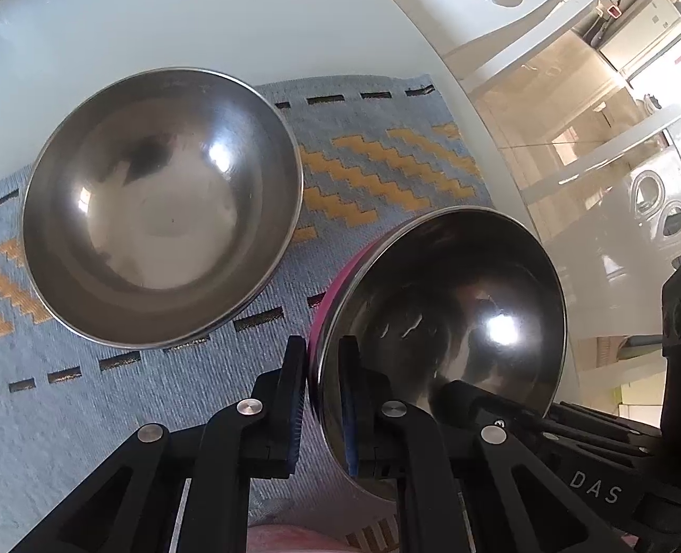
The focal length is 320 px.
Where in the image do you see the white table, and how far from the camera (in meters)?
[166,6], 0.182 meters

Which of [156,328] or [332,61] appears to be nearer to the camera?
[156,328]

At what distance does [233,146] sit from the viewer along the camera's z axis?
0.127 meters

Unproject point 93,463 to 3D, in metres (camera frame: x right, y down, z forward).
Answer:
(-0.133, 0.106, 0.116)

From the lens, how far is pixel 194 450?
6.2 cm

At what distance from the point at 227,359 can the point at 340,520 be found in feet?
0.374

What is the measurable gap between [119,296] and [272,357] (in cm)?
8.0

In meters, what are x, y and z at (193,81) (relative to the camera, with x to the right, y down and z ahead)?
(-0.062, -0.084, 0.110)

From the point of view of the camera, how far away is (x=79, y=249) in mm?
102

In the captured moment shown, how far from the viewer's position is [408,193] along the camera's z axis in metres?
0.195

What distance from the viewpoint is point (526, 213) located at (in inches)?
8.84

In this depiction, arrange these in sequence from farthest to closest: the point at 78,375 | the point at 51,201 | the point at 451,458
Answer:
1. the point at 78,375
2. the point at 51,201
3. the point at 451,458

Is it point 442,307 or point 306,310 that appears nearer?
point 442,307

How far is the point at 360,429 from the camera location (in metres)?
0.070

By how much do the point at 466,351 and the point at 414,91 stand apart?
0.631 feet

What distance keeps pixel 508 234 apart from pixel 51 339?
0.761 ft

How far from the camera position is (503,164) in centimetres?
22.9

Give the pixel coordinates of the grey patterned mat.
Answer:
(34, 432)

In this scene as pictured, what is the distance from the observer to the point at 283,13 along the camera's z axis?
0.681ft
